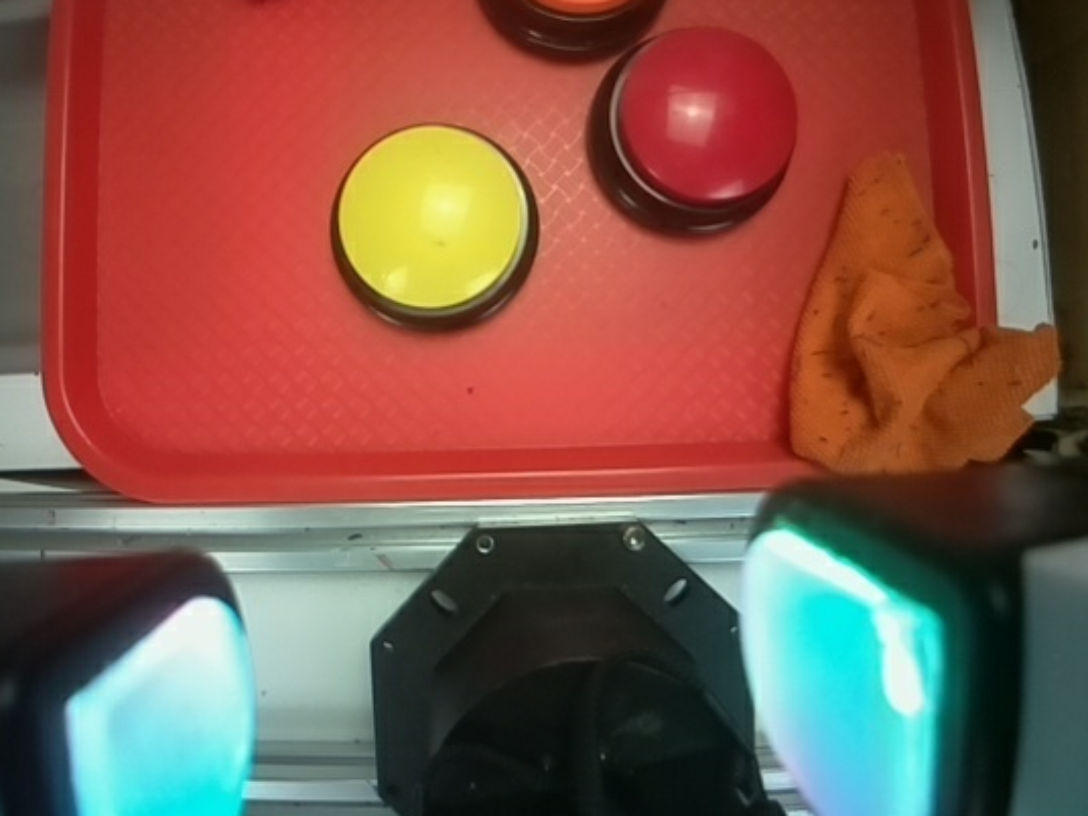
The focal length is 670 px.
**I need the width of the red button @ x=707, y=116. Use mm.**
72 millimeters.

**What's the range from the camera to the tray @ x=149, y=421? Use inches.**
11.1 inches.

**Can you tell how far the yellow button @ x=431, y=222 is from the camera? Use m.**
0.251 meters.

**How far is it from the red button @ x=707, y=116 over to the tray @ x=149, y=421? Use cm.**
26.1 centimeters.

